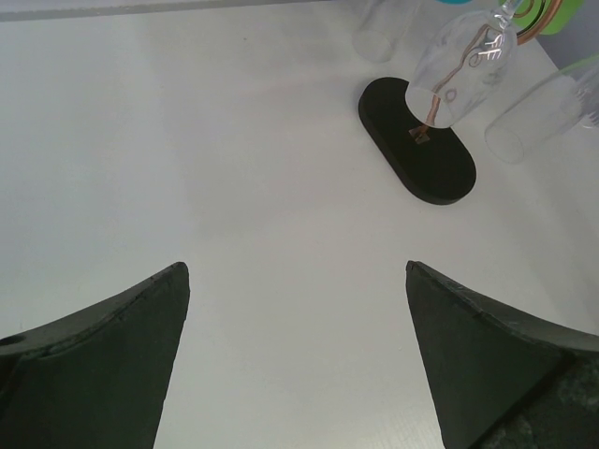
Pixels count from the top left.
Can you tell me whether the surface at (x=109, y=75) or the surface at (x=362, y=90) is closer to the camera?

the surface at (x=109, y=75)

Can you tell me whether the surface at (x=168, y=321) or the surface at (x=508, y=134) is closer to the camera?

the surface at (x=168, y=321)

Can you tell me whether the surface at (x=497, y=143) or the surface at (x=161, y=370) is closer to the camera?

the surface at (x=161, y=370)

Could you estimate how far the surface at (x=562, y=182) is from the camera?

58.4cm

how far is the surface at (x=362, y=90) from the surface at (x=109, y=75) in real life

36.1cm

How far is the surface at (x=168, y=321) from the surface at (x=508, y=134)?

63.9cm

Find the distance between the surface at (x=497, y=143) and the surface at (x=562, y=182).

12.2cm

